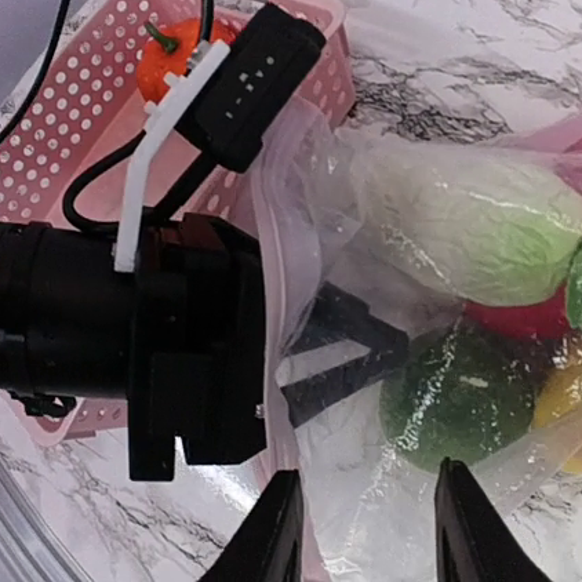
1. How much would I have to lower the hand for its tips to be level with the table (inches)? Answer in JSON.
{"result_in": 6.4}
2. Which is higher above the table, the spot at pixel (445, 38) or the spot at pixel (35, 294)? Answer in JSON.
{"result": "spot at pixel (35, 294)"}
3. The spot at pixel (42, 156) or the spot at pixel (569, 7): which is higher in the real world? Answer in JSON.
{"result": "spot at pixel (42, 156)"}
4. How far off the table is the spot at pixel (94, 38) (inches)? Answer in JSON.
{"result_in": 2.7}
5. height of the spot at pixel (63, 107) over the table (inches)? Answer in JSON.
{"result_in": 2.0}
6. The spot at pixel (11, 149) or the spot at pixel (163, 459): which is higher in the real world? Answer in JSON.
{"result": "spot at pixel (163, 459)"}
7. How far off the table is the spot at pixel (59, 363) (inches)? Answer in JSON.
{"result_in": 6.4}
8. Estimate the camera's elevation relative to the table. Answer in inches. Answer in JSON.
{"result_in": 10.5}
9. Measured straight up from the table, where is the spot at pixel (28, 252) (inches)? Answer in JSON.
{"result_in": 6.9}
